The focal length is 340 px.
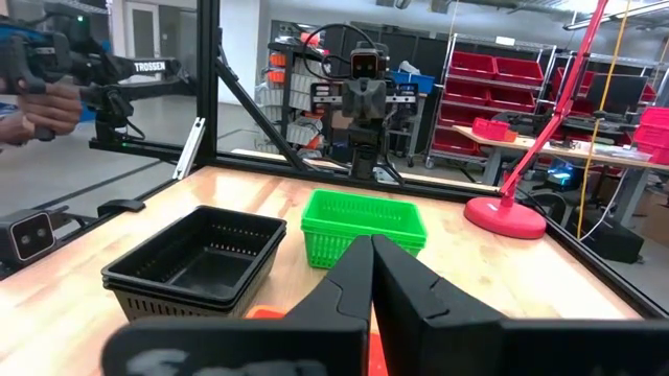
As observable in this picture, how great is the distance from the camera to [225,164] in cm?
76.2

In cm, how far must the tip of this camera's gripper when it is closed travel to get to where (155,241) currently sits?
27.9

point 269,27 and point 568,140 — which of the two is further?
point 269,27

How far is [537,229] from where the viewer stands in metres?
0.593

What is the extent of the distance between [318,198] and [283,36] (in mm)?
2255

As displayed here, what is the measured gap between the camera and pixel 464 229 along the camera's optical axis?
23.80 inches

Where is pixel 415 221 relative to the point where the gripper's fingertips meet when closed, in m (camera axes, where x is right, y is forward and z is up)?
(0.096, 0.341, -0.023)

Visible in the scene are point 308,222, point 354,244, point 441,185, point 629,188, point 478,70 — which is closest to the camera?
point 354,244

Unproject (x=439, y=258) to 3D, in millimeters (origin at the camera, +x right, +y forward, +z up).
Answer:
(151, 492, -98)

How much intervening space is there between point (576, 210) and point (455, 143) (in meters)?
1.364

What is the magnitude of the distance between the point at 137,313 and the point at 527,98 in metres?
4.177

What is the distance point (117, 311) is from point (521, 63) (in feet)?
13.746

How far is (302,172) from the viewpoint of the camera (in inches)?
29.45

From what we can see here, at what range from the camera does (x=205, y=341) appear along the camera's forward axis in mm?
37

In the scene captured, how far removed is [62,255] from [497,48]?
4.421 metres

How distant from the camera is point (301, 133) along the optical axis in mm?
2760

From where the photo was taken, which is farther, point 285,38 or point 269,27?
point 269,27

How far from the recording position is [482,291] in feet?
1.389

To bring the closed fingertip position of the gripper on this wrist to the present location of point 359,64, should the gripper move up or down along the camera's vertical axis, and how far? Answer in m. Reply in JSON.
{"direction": "up", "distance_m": 0.229}

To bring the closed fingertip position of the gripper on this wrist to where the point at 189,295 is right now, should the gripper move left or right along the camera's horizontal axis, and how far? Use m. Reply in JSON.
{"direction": "left", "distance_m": 0.121}

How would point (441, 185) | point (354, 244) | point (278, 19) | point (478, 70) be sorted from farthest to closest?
point (278, 19) → point (478, 70) → point (441, 185) → point (354, 244)

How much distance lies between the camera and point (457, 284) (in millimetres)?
432

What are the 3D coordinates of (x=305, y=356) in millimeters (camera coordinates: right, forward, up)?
(-3, 37, -18)

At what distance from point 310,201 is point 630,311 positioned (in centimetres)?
42.3

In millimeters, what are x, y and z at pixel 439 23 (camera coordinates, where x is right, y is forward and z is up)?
(1242, 4020, 1982)

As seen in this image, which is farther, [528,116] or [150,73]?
[528,116]

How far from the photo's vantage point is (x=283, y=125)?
8.679 feet
